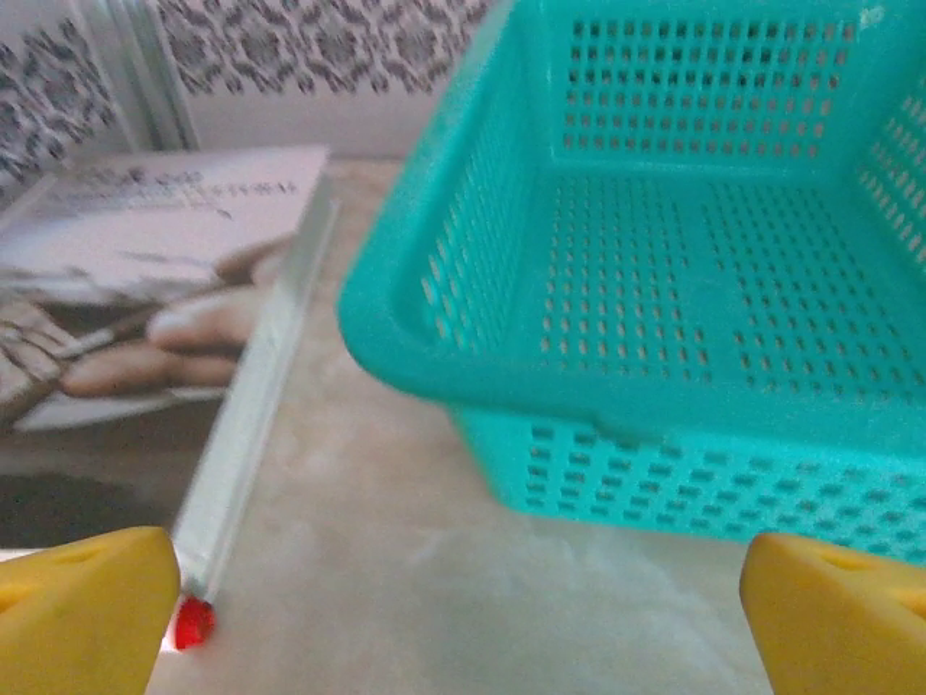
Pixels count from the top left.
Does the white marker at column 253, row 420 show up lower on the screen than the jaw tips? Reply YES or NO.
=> NO
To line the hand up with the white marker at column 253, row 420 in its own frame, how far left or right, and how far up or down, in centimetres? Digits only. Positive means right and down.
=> [-8.1, 5.1]
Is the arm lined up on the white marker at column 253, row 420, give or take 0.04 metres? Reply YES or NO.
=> NO
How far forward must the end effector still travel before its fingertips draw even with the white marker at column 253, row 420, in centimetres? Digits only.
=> 12.0
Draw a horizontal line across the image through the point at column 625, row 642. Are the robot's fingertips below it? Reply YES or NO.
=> NO
